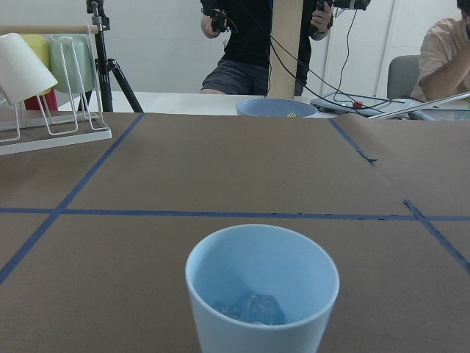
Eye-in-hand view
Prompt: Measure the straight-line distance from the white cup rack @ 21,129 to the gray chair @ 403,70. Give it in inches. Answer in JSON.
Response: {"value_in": 68.5}

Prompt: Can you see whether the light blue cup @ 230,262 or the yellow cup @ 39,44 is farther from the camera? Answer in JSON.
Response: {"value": "yellow cup"}

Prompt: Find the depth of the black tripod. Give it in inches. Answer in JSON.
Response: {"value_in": 32.6}

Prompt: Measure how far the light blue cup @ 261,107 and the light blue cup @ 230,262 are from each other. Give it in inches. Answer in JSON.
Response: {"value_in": 28.6}

